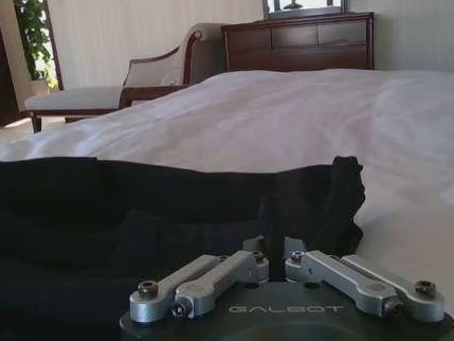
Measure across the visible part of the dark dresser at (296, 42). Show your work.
Actual size ≈ 111.6 cm
Edge pixels: (226, 44), (373, 40)
Size in the image = √((373 − 226)² + (44 − 40)²) = 147 px
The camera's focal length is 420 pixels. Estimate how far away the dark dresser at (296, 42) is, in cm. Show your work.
Depth = focal length × actual size ÷ size in the image = 420 × 111.6 ÷ 147 = 318.9 cm
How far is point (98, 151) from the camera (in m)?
0.622
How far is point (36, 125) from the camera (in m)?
3.764
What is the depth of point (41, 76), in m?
5.131
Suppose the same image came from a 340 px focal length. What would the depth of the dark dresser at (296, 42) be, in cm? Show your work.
Depth = focal length × actual size ÷ size in the image = 340 × 111.6 ÷ 147 = 258.1 cm
